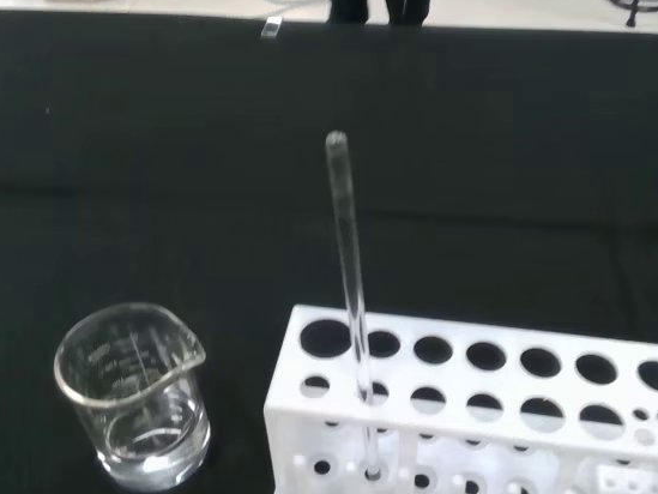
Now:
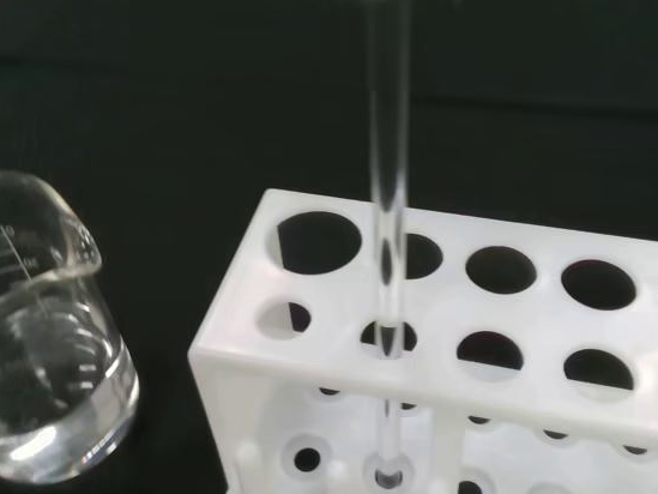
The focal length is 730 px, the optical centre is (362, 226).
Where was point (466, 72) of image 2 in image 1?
[410, 187]
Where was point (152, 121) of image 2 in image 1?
[188, 235]
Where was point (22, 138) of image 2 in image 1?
[95, 252]
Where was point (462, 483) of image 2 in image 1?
[417, 475]
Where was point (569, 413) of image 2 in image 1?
[469, 428]
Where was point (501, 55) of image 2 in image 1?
[434, 173]
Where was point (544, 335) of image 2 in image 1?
[456, 387]
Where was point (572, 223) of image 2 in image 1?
[484, 301]
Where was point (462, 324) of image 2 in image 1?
[412, 383]
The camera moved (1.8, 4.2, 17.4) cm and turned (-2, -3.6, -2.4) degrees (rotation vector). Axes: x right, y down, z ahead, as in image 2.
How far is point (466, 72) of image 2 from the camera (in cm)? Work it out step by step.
Same point in image 1: (410, 187)
Lens distortion: small
Corrected for the turn = (410, 187) rotated by (2, 3.6, 2.4) degrees = (459, 164)
Shift in y = 164 - 72 = 92 px
Pixels from centre = 164 - 226 = -62 px
Depth = (focal length * move down - pixels from centre * move ahead) / shift = (730 * 4.2 - (-62) * 17.4) / 92 = (3066 - (-1078.8)) / 92 = 4144.8 / 92 = 45.1 cm
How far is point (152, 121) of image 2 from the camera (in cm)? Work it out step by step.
Same point in image 1: (188, 235)
Lens distortion: small
Corrected for the turn = (188, 235) rotated by (2, 3.6, 2.4) degrees = (236, 203)
Shift in x = 236 - 152 = 84 px
Pixels from centre = 236 - 362 = -126 px
Depth = (focal length * move right - pixels from centre * move ahead) / shift = (730 * 1.8 - (-126) * 17.4) / 84 = (1314 - (-2192.4)) / 84 = 3506.4 / 84 = 41.7 cm
